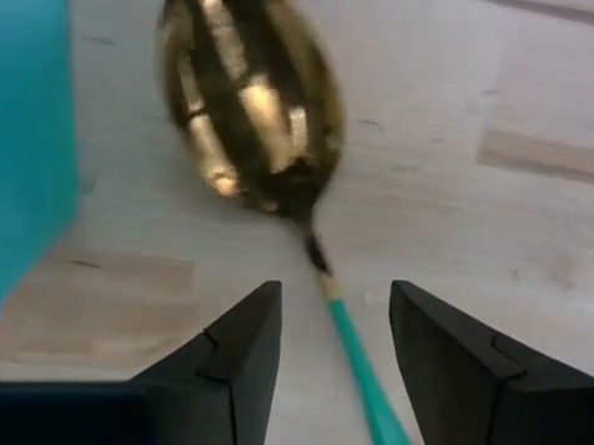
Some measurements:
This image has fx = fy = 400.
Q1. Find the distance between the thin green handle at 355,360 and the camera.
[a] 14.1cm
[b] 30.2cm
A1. [a] 14.1cm

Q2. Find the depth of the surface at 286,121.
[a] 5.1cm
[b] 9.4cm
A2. [b] 9.4cm

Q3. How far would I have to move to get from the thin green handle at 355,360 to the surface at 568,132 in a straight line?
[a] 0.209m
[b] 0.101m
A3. [b] 0.101m

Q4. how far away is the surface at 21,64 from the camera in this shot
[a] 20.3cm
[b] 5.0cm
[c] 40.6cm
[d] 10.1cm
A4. [d] 10.1cm

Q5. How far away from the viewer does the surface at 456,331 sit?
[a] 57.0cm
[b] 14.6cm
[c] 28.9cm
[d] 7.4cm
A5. [d] 7.4cm

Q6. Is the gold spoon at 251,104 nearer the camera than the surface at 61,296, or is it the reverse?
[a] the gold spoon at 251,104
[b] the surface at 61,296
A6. [a] the gold spoon at 251,104

